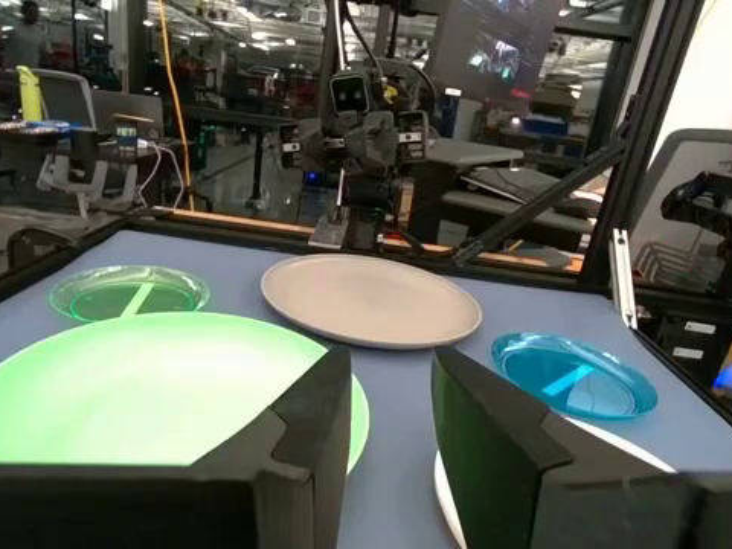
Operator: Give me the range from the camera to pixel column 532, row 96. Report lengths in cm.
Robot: I'd say 151.0 centimeters.
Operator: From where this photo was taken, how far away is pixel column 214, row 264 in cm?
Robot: Somewhere near 66.8 centimeters.
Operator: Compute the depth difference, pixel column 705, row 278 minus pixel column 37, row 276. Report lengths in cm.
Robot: 35.3 centimeters farther.
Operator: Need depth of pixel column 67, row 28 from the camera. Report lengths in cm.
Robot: The camera is 317.5 centimeters from pixel column 67, row 28.
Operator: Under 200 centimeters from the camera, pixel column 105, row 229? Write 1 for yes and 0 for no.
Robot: 1
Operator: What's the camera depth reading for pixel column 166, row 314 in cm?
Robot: Estimated at 42.2 centimeters.
